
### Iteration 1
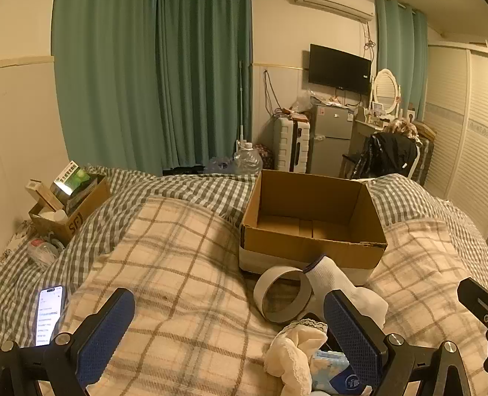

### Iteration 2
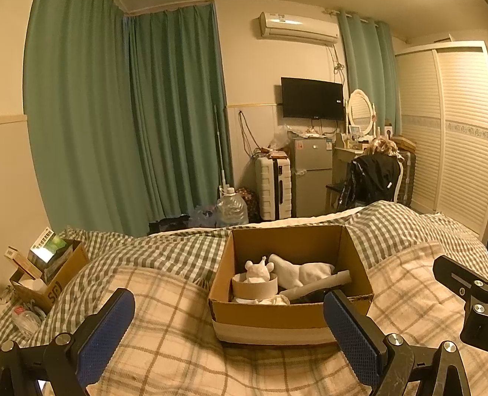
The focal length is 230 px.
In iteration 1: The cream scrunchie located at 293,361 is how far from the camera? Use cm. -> Roughly 16.4 centimeters.
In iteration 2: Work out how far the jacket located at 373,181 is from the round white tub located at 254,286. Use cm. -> Roughly 133.2 centimeters.
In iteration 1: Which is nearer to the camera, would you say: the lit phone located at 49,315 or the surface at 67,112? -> The lit phone located at 49,315.
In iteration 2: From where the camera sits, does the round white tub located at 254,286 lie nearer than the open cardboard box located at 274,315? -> Nope.
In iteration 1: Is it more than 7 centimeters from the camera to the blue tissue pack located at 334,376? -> Yep.
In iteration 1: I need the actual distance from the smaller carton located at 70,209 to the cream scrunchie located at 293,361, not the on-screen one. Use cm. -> Roughly 53.9 centimeters.
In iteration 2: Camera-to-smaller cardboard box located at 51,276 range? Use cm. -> Roughly 36.6 centimeters.
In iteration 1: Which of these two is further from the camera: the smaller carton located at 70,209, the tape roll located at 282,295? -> The smaller carton.
